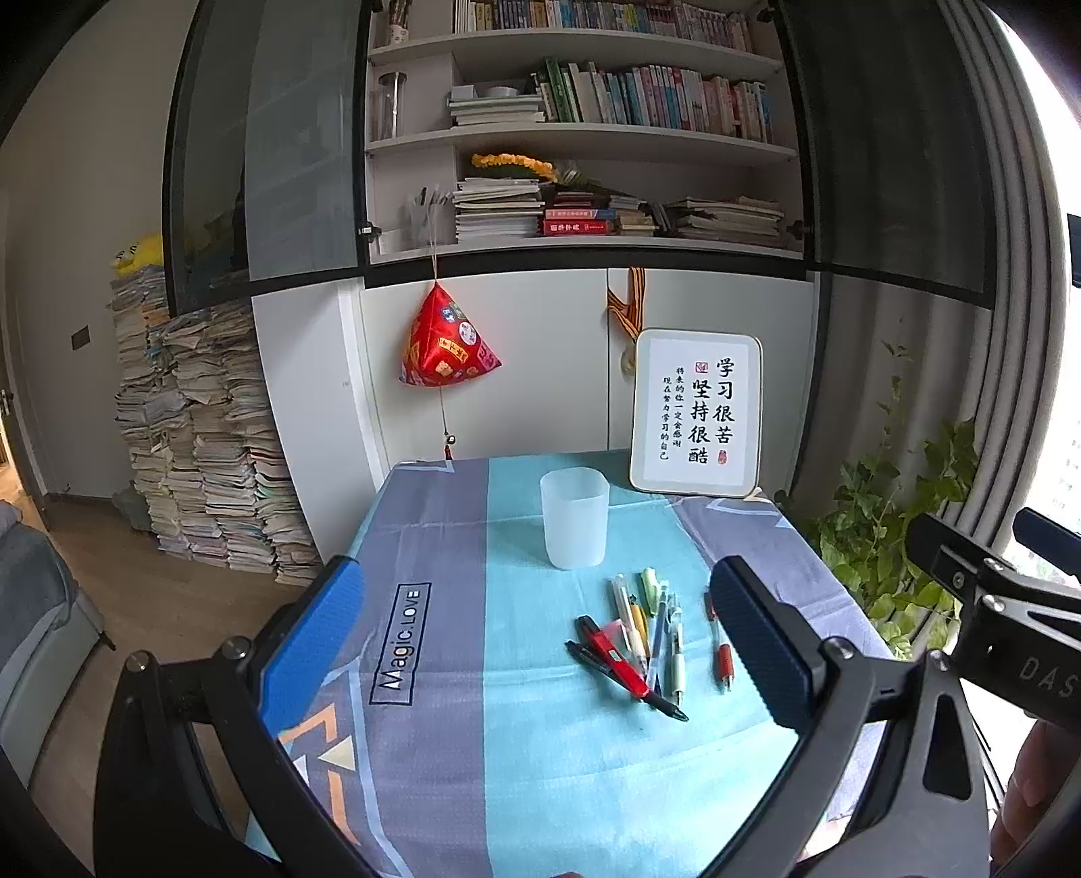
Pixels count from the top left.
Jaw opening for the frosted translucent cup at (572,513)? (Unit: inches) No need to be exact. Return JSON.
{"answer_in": 3}
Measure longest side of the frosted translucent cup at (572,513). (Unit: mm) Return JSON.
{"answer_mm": 111}
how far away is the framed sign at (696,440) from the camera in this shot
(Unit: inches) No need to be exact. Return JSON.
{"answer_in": 22}
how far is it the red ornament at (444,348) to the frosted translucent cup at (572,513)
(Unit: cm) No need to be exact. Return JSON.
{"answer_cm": 42}
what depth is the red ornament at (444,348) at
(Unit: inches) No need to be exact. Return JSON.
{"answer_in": 28}
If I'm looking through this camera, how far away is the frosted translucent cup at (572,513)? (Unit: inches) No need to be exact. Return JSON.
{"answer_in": 16}
